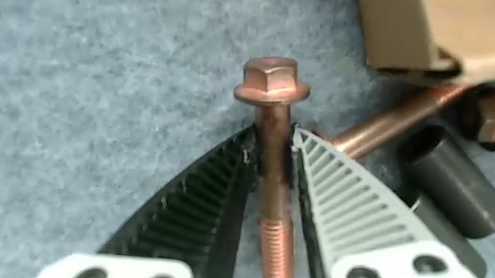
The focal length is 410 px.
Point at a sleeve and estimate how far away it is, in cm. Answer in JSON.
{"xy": [456, 183], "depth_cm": 12.8}
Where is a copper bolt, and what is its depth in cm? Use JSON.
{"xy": [272, 83], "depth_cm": 11.1}
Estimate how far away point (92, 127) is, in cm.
13.1
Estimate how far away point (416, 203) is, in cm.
12.9
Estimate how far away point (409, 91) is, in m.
0.141
